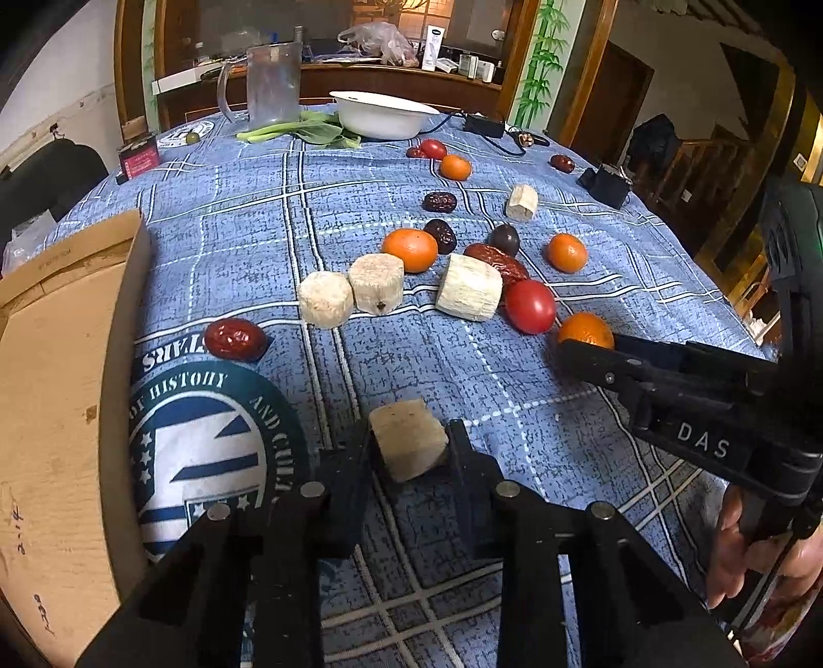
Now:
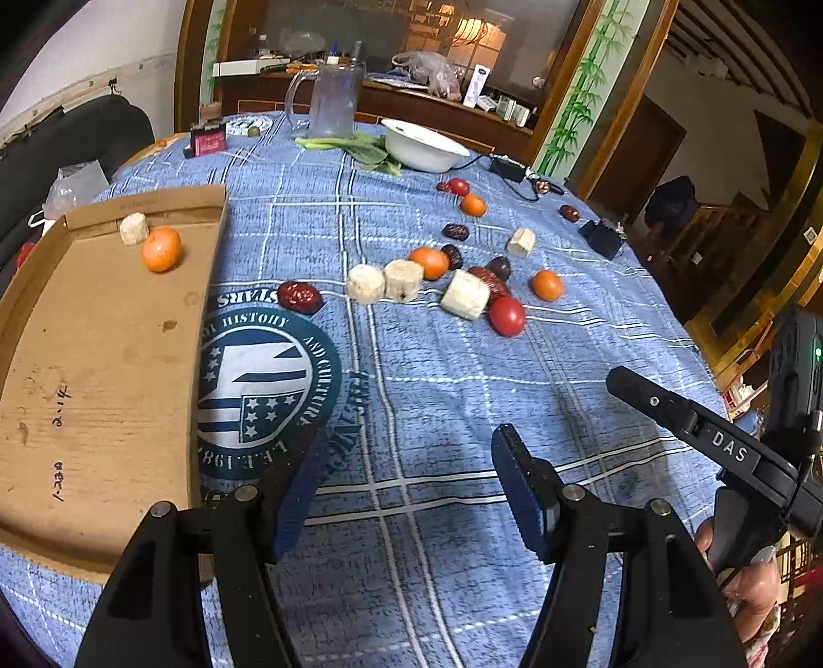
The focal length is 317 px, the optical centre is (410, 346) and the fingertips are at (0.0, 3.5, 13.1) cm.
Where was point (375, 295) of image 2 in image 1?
[341, 314]
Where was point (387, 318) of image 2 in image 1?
[362, 344]
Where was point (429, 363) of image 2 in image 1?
[435, 403]
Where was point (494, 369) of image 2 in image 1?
[526, 390]
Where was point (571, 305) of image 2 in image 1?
[597, 274]
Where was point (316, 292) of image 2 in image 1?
[254, 328]
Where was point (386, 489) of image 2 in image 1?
[400, 608]
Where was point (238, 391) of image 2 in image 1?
[180, 495]
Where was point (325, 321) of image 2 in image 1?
[276, 369]
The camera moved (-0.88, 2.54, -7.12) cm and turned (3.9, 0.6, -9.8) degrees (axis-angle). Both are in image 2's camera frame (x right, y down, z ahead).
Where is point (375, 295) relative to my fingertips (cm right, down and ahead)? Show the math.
In image 1: (341, 314)
Lens distortion: small
Without the rotation = (341, 314) rotated by (-3.9, -0.6, 9.8) degrees = (343, 324)
Shift in x = 343 − 375 = -32 px
Pixels from centre = 343 − 410 = -67 px
Depth = (focal length × move right − pixels from centre × move ahead) ÷ shift = (317 × (-0.88) − (-67) × (-7.12)) ÷ (-32) = (-278.96 − 477.04) ÷ (-32) = -756 ÷ (-32) = 23.6 cm
Right of the camera = (x − centre x) × depth ÷ focal length = (375 − 410) × 23.6 ÷ 317 = -2.6 cm
Down from the camera = (y − centre y) × depth ÷ focal length = (295 − 346) × 23.6 ÷ 317 = -3.8 cm
From the fingertips = (right, down, depth) − fingertips = (-2.6, -3.8, 23.6) − (0.0, 3.5, 13.1) = (-2.6, -7.3, 10.5) cm
Is that point where the fingertips would close? no
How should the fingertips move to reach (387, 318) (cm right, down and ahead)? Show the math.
In image 1: (362, 344)
Lens distortion: small
Without the rotation = (362, 344) rotated by (-3.9, -0.6, 9.8) degrees = (358, 357)
Shift in y = 357 − 318 = 39 px
Pixels from centre = 357 − 346 = 11 px
Depth = (focal length × move down − pixels from centre × move ahead) ÷ shift = (317 × 2.54 − 11 × (-7.12)) ÷ 39 = (805.18 − (-78.32)) ÷ 39 = 883.5 ÷ 39 = 22.7 cm
Right of the camera = (x − centre x) × depth ÷ focal length = (387 − 410) × 22.7 ÷ 317 = -1.6 cm
Down from the camera = (y − centre y) × depth ÷ focal length = (318 − 346) × 22.7 ÷ 317 = -2.0 cm
From the fingertips = (right, down, depth) − fingertips = (-1.6, -2.0, 22.7) − (0.0, 3.5, 13.1) = (-1.6, -5.5, 9.6) cm
Is that point where the fingertips would close? no
